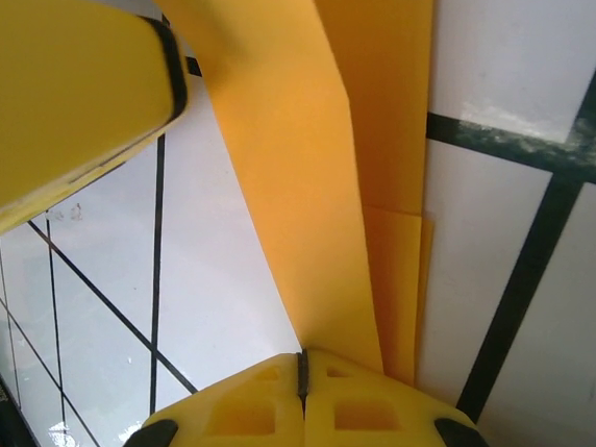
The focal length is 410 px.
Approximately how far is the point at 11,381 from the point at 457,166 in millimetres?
416

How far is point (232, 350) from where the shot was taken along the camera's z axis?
117 mm

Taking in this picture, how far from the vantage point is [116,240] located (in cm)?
15.4

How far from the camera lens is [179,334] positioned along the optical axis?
135 mm

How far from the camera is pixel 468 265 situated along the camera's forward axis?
6.7cm

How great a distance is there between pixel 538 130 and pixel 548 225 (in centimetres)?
1.3

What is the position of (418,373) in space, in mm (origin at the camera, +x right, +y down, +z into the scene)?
(23, 28, 77)

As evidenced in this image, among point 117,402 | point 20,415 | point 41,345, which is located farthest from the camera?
point 20,415

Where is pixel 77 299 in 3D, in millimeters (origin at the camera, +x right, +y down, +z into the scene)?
(-105, 36, 195)

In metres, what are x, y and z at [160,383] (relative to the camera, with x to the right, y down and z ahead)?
(-0.051, 0.060, 0.152)

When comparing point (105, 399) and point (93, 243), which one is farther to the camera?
point (105, 399)

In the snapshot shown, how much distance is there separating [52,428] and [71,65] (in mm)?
314

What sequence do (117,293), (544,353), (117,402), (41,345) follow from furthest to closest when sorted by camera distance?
(41,345)
(117,402)
(117,293)
(544,353)

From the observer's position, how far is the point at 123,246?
0.150 m

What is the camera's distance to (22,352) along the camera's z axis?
0.297 metres

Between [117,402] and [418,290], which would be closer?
[418,290]

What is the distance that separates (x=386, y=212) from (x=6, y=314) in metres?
0.341

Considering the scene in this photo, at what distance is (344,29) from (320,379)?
0.061 m

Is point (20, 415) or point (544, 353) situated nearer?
point (544, 353)

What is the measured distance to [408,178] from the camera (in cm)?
6.9

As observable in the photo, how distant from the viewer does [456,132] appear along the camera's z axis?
0.211 feet

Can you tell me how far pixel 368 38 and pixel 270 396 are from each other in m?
0.062

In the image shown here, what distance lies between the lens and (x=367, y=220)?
0.074 meters
